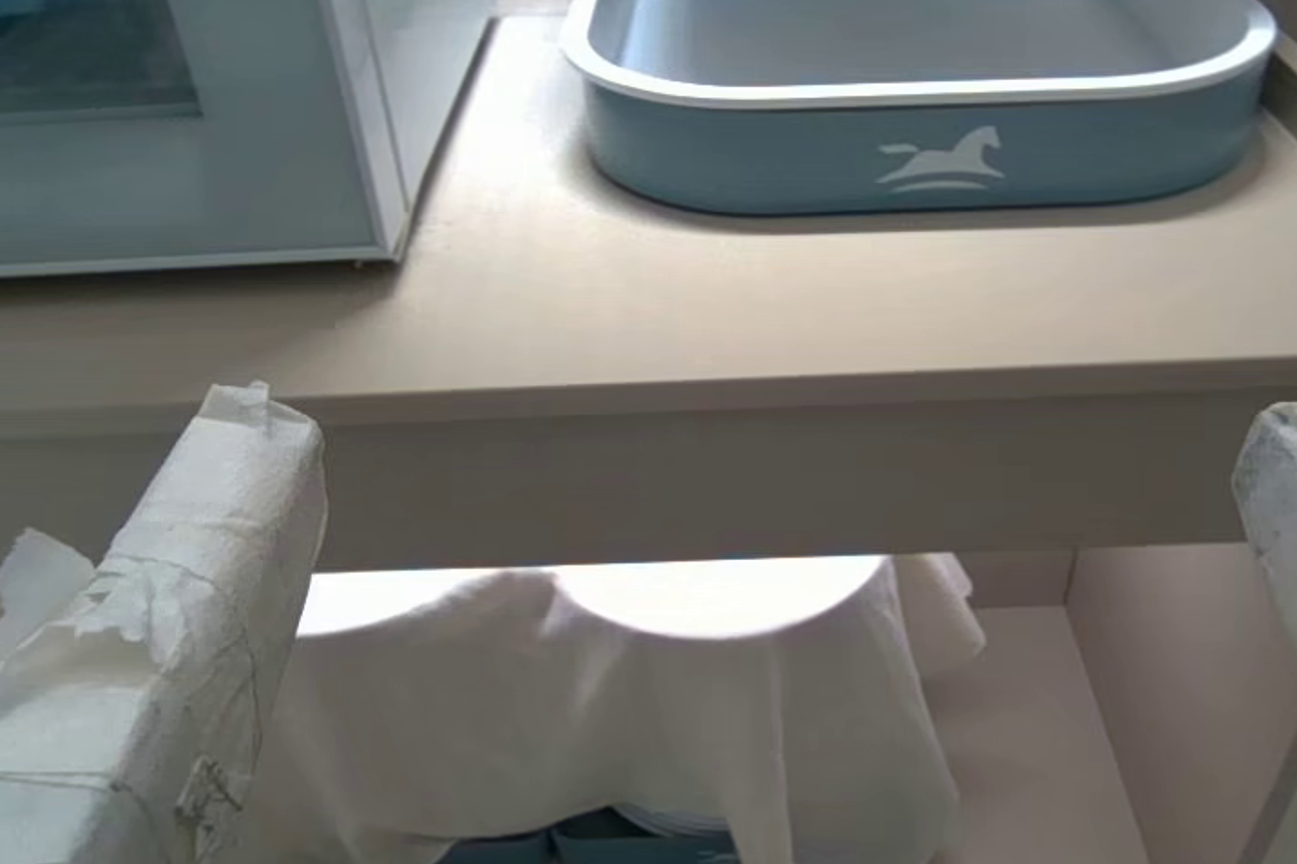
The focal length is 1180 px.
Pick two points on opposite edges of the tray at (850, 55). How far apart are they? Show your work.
Physical size ≈ 32.0 cm
Edge pixels: (577, 68), (1276, 37)
Size in the image = √((1276 − 577)² + (68 − 37)²) = 700 px
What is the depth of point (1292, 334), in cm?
45.4
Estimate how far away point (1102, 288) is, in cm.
48.6
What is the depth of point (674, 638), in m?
0.69
